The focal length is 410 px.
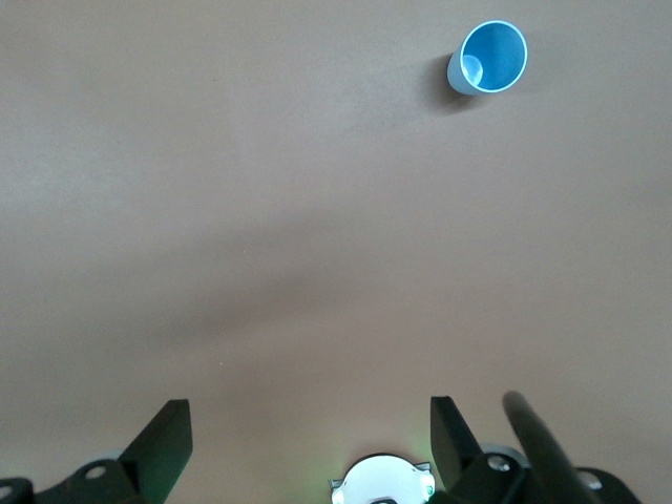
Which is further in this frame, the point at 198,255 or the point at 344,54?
the point at 198,255

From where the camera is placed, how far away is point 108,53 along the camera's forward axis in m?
0.56

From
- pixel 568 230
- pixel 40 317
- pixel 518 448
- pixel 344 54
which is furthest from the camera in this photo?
pixel 518 448

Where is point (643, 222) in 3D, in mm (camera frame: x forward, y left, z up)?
(619, -469, 49)

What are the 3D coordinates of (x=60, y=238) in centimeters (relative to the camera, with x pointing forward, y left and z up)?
(63.3, 43.7, 2.3)

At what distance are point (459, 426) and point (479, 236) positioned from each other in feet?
1.77

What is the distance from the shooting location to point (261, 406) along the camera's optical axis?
708mm

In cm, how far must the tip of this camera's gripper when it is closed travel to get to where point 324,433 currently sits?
61.5

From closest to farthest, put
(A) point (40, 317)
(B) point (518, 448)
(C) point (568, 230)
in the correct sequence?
(C) point (568, 230) < (A) point (40, 317) < (B) point (518, 448)

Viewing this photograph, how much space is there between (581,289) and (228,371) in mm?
597

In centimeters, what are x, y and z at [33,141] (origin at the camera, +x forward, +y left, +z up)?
(59.5, 45.2, 16.6)

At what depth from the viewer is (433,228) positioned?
2.050ft

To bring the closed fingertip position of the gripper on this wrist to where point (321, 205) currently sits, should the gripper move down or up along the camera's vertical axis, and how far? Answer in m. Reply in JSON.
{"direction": "up", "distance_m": 0.133}

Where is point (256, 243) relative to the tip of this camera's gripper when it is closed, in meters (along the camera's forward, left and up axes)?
(0.469, 0.116, 0.076)

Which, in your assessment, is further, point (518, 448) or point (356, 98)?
point (518, 448)

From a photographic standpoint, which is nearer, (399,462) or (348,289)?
(348,289)

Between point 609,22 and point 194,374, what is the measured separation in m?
0.82

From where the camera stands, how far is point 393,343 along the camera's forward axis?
67.5 centimetres

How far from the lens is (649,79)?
0.57 m

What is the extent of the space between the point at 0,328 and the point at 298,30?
0.68m

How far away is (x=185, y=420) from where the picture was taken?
0.478 feet

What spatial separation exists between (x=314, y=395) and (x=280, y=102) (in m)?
0.48

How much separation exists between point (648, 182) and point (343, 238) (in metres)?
0.47

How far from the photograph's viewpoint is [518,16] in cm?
55.0

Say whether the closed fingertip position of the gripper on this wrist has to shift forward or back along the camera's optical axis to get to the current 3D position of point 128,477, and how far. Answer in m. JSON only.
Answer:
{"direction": "back", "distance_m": 0.056}

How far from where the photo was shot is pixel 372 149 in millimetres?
595

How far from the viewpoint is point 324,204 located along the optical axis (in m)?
0.62
